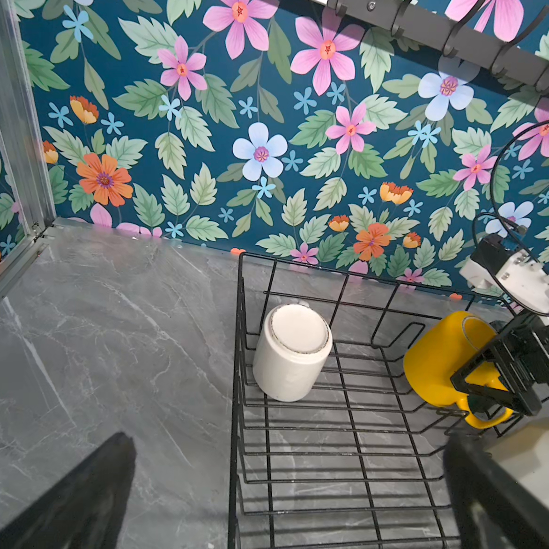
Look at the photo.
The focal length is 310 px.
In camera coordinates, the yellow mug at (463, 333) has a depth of 35.6 centimetres.
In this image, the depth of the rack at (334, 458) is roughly 37.1 centimetres.
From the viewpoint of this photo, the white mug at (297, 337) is 35.2 centimetres away.
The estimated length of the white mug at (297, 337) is 11.2 centimetres.
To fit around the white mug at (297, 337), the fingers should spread 7.8 centimetres.
